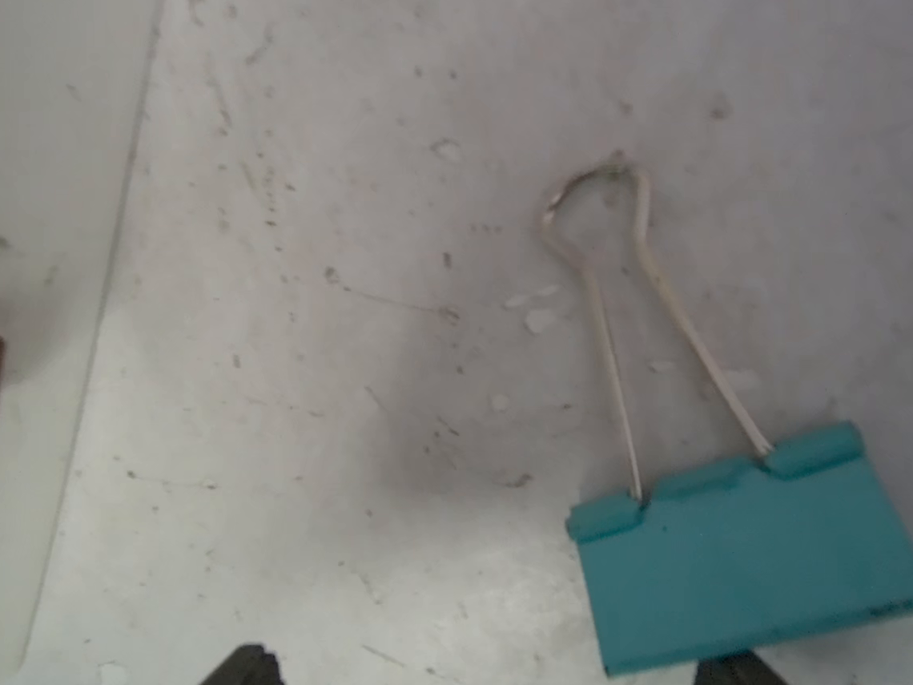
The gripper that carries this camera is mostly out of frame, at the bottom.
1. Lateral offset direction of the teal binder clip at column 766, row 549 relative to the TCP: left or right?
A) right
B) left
A
